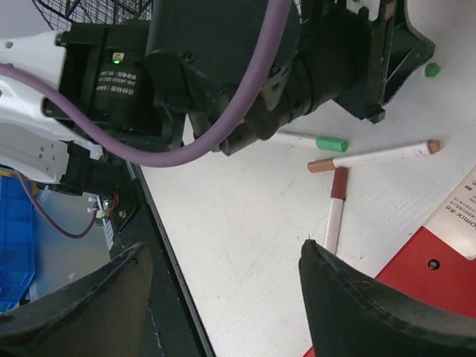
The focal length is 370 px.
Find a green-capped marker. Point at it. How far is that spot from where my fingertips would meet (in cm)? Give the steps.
Where the fingertips would meet: at (225, 250), depth: about 14.9 cm
Green-capped marker: at (329, 144), depth: about 36.9 cm
Forward = object depth - fingertip depth = 36.9 - 14.9 = 22.0 cm
Right of the fingertips: about 10.3 cm
Down from the fingertips: about -8.1 cm
Total distance = sqrt(forward^2 + right^2 + down^2) = sqrt(22.0^2 + 10.3^2 + (-8.1)^2) = 25.6 cm
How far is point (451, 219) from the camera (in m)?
0.270
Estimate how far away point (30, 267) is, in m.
0.893
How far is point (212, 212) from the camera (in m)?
0.487
